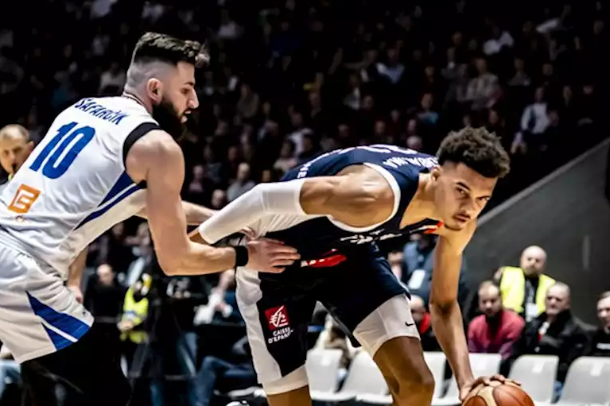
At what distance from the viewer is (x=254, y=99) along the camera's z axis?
1599 cm

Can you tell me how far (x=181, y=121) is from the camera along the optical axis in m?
4.72

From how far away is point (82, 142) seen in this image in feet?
14.4

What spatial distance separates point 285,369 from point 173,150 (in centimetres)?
122

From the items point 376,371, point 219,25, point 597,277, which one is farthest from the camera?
point 219,25

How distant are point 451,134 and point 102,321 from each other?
23.3 ft

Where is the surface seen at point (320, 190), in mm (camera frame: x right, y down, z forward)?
(52, -42, 4584)

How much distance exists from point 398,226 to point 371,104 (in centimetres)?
990

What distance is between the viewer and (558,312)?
9978 millimetres

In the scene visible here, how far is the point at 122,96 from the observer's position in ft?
15.3

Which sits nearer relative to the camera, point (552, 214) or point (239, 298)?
point (239, 298)

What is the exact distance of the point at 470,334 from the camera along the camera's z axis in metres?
10.1

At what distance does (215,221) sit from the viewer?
4.67 m

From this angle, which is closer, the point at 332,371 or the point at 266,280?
the point at 266,280

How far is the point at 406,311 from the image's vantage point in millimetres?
5024

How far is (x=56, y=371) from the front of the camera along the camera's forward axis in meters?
4.37

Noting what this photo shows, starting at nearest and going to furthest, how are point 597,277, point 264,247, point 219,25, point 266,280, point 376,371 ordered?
point 264,247
point 266,280
point 376,371
point 597,277
point 219,25

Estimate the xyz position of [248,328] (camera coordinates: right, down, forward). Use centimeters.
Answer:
(-22, 49, 535)

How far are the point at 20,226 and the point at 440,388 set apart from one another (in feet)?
19.2

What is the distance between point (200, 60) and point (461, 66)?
9945mm

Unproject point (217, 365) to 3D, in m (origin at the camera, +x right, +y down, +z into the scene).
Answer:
(-0.68, 1.27, 10.77)

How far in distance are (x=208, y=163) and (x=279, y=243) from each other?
1044cm
